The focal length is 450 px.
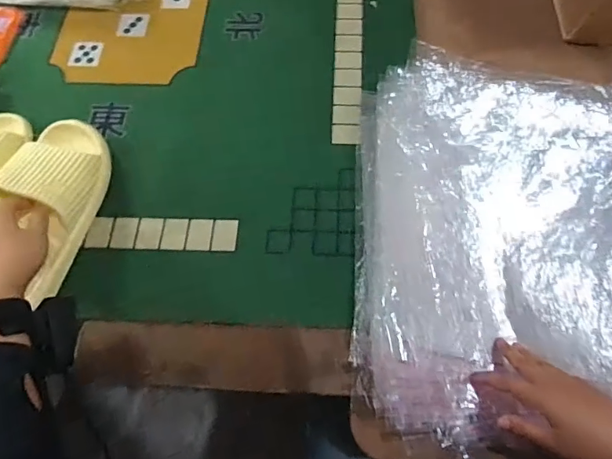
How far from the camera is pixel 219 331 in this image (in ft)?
1.74

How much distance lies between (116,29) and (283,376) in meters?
0.55

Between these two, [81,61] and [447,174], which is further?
[81,61]

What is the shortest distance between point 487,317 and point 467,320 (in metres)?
0.03

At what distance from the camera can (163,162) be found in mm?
589

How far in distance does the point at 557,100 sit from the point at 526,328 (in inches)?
10.86

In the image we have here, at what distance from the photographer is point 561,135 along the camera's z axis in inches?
20.35

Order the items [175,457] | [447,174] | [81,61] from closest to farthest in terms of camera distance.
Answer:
[447,174], [81,61], [175,457]

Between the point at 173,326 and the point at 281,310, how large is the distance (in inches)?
4.81

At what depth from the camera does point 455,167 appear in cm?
52.3

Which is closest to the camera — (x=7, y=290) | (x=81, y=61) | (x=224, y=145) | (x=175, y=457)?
(x=7, y=290)

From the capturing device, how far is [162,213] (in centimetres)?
56.7

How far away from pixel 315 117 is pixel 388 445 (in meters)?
0.40

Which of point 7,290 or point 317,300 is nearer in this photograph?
point 7,290

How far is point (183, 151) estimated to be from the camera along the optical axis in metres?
0.59

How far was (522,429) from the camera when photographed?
0.41 meters

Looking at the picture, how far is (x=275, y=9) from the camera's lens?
65.4 cm

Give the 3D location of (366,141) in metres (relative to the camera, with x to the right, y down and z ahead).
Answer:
(0.076, -0.111, 0.550)

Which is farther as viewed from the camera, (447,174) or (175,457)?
(175,457)

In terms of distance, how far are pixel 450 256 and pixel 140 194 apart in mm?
387

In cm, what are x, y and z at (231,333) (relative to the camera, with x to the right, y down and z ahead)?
(-8.3, 11.6, 52.8)

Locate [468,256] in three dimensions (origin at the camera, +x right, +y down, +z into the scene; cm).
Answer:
(19.0, 3.1, 51.1)

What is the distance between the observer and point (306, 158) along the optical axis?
571mm
